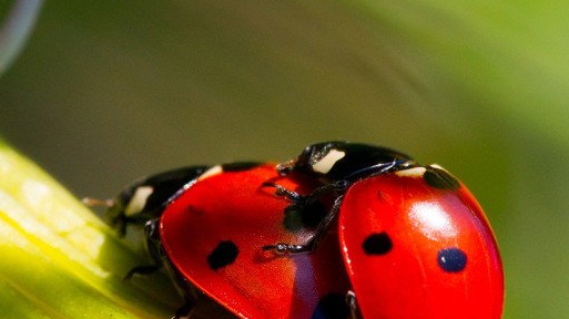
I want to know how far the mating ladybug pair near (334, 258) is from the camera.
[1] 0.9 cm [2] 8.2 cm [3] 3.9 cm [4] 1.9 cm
[3]
